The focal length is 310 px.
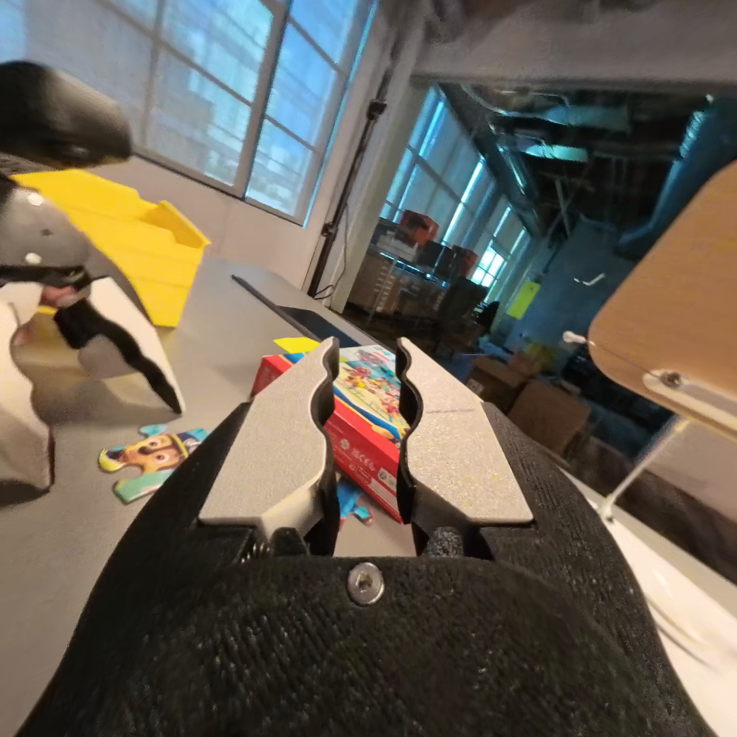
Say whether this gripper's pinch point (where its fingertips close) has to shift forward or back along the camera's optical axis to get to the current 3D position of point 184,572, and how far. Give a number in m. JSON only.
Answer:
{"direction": "back", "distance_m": 0.098}

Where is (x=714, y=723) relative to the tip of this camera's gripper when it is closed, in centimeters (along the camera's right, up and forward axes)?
(20.1, -22.0, 2.6)

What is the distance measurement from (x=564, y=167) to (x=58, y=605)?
213.88 inches

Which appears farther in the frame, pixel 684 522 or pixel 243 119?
pixel 243 119

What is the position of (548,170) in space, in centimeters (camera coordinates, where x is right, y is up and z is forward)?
(247.1, 271.9, 424.9)

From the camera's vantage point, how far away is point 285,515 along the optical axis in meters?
0.066

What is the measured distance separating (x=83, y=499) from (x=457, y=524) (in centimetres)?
18.9

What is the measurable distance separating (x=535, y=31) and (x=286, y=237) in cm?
258.1

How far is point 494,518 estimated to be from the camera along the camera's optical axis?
6.4cm

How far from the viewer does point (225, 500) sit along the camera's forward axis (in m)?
0.067

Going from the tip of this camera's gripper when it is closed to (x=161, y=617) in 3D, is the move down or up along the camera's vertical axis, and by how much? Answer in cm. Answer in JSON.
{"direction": "down", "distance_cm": 5.1}

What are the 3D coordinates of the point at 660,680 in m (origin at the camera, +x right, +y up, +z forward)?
(0.041, -0.044, 0.043)

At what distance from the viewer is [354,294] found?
3945mm

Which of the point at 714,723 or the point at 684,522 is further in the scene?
the point at 684,522

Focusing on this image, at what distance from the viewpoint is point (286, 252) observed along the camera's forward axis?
3360 millimetres

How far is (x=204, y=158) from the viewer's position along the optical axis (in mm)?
2488

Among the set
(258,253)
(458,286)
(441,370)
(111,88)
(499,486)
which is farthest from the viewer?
(458,286)

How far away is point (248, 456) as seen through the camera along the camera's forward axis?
3.04 inches

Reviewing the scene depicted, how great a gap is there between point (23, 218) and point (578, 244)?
19.028ft

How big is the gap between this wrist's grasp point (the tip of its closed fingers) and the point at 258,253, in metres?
3.383

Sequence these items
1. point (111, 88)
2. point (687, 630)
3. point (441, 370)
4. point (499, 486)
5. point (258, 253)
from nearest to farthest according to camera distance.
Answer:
point (499, 486)
point (441, 370)
point (687, 630)
point (111, 88)
point (258, 253)

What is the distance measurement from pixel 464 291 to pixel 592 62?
1.986 metres

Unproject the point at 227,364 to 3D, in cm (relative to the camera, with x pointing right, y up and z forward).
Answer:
(-14.8, 0.5, 32.6)

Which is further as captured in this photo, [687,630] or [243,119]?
[243,119]

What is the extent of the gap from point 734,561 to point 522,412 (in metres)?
1.490

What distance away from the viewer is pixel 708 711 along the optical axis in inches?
7.27

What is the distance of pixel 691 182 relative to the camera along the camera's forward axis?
320.6cm
